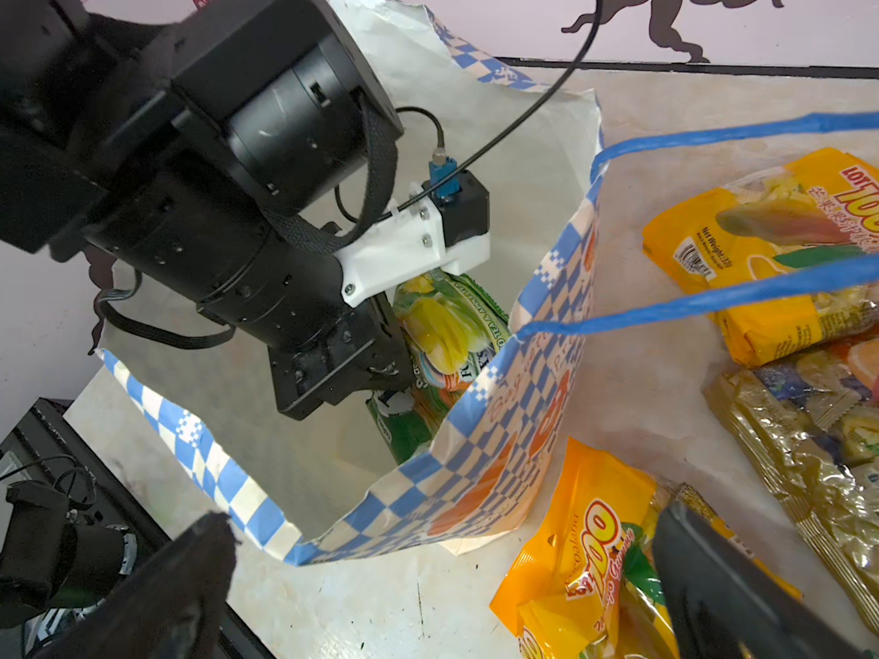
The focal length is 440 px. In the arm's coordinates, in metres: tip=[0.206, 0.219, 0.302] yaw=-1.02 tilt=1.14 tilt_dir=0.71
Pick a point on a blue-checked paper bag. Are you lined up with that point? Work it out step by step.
Blue-checked paper bag: at (518, 397)
Going straight down, the gripper lands at: (561, 596)
Error right in the image ≈ 0.009 m, ignoring height (the point only appears left of the landing spot because of the viewpoint)
Error up in the image ≈ 0.055 m
Image right, in the arm's axes = (cos(yaw), sin(yaw)) = (cos(-1.02), sin(-1.02)) = (0.523, -0.852)
Image up, in the arm's axes = (-sin(yaw), cos(yaw)) = (0.852, 0.523)
Move = error right × image right + error up × image up = 0.009 × (0.523, -0.852) + 0.055 × (0.852, 0.523) = (0.052, 0.021) m
Goal = tip + move = (0.206, 0.219) + (0.052, 0.021) = (0.258, 0.240) m
Length of the move = √(0.052² + 0.021²) = 0.056 m
Lined up (within 0.02 m)? 0.056 ≥ 0.02, so no
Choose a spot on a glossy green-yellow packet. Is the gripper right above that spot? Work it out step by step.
Glossy green-yellow packet: at (445, 322)
Going straight down, the gripper lands at: (561, 596)
Error right in the image ≈ -0.037 m
Error up in the image ≈ 0.126 m
Image right, in the arm's axes = (cos(yaw), sin(yaw)) = (cos(-1.02), sin(-1.02)) = (0.523, -0.852)
Image up, in the arm's axes = (-sin(yaw), cos(yaw)) = (0.852, 0.523)
Move = error right × image right + error up × image up = -0.037 × (0.523, -0.852) + 0.126 × (0.852, 0.523) = (0.088, 0.097) m
Goal = tip + move = (0.206, 0.219) + (0.088, 0.097) = (0.294, 0.316) m
Length of the move = √(0.088² + 0.097²) = 0.131 m
Lined up (within 0.02 m)? 0.131 ≥ 0.02, so no
